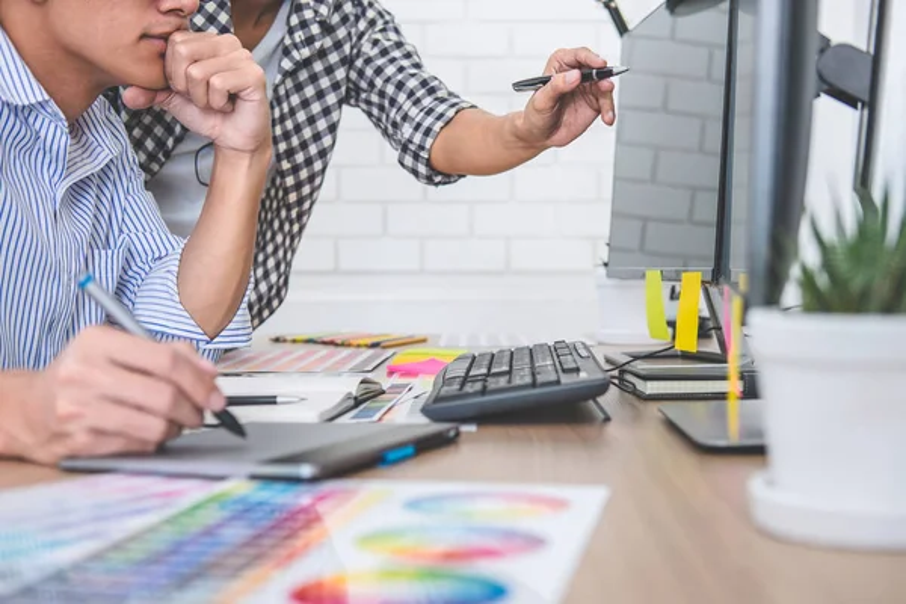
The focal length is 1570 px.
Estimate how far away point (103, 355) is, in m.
1.009
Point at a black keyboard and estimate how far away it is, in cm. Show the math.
Location: (515, 381)
Opposite edges: (428, 396), (603, 367)
Apparent size = sqrt((603 - 428)**2 + (396 - 367)**2) = 177 px
True size ~ 13.3 cm
Depth = focal length * true size / apparent size = 1570 * 13.3 / 177 = 118.0 cm
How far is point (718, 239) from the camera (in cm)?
141.2
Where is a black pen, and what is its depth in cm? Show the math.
Location: (141, 332)
Opposite edges: (82, 277), (245, 435)
Apparent size = sqrt((245 - 82)**2 + (435 - 277)**2) = 227 px
True size ~ 14.9 cm
Depth = focal length * true size / apparent size = 1570 * 14.9 / 227 = 103.1 cm
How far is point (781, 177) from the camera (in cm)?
87.0
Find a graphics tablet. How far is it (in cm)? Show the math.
Location: (281, 450)
Opposite edges: (61, 465), (456, 435)
Apparent size = sqrt((456 - 61)**2 + (465 - 435)**2) = 396 px
True size ~ 25.3 cm
Depth = focal length * true size / apparent size = 1570 * 25.3 / 396 = 100.3 cm
